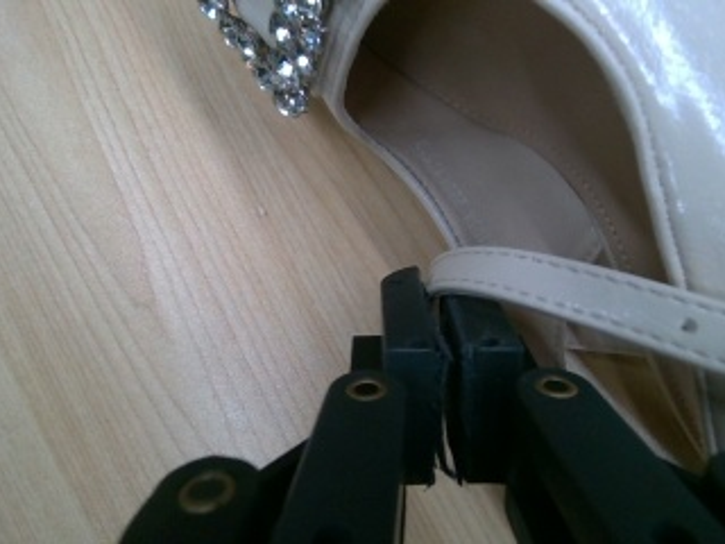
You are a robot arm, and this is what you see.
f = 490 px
[INFO] the rhinestone buckle @ column 273, row 44 depth from viewpoint: 10.1 centimetres.
[INFO] lens-to-point column 664, row 175 distance: 6.3 centimetres.
[INFO] distance from camera to point column 205, row 347: 13.3 centimetres.
[INFO] point column 723, row 232 observed depth: 6.3 centimetres.
[INFO] distance from camera to point column 46, row 137: 14.0 centimetres.
